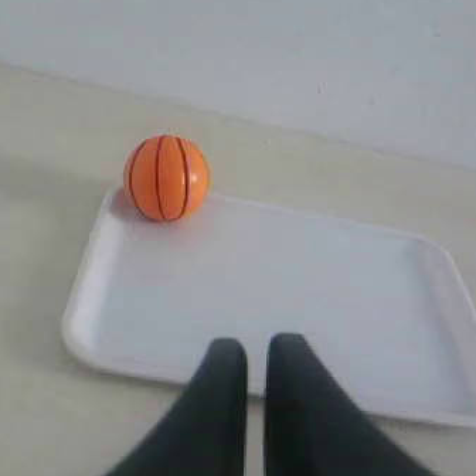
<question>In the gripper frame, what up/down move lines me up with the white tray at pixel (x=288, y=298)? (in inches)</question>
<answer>Down by 5.0 in</answer>
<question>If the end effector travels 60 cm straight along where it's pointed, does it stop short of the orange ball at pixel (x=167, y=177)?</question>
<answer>No</answer>
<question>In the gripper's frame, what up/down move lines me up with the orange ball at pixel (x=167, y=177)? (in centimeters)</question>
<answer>Down by 5.9 cm</answer>
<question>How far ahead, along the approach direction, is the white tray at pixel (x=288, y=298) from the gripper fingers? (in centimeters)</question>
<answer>30.9 cm</answer>
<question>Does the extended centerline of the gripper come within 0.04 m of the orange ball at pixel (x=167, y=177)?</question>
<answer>No</answer>
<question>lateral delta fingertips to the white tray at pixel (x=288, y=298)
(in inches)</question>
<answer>Right by 0.7 in</answer>
